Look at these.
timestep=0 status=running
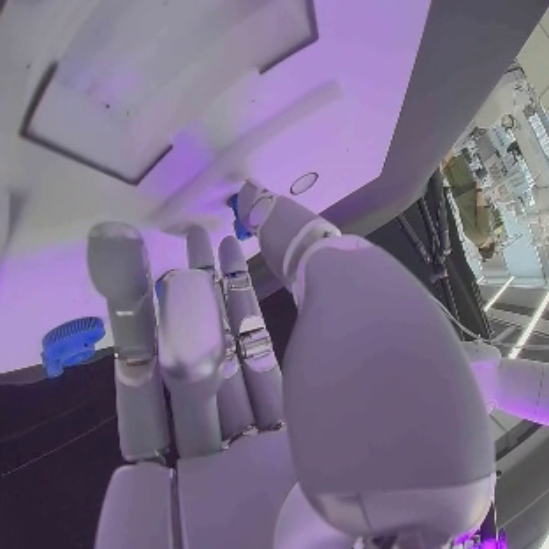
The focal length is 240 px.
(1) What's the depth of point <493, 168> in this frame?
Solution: 2223 millimetres
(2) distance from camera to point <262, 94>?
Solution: 82 millimetres
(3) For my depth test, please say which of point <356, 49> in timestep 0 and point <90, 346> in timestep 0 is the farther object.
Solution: point <90, 346> in timestep 0
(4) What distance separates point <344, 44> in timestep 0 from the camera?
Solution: 75 millimetres
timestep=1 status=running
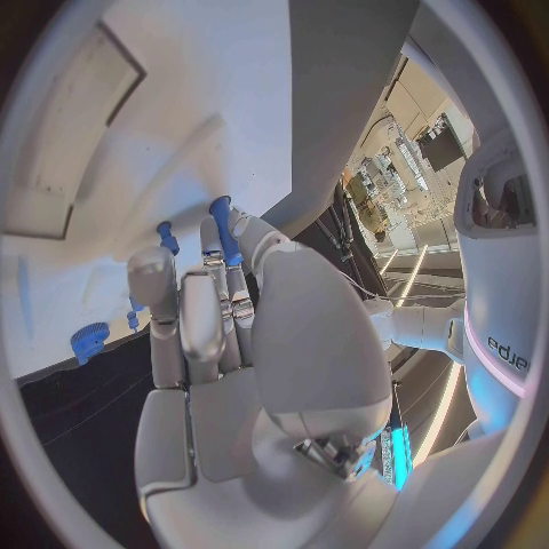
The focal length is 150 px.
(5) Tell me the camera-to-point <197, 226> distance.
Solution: 134 millimetres
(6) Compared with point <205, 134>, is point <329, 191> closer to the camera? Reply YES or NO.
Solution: NO
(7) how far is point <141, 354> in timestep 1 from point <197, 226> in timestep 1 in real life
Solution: 837 millimetres
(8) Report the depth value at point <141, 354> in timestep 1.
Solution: 592 millimetres
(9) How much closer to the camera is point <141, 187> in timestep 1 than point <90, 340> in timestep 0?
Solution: 109 millimetres
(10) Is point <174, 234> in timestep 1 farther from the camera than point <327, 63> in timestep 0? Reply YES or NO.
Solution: YES
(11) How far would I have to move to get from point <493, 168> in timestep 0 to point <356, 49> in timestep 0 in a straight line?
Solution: 3773 millimetres
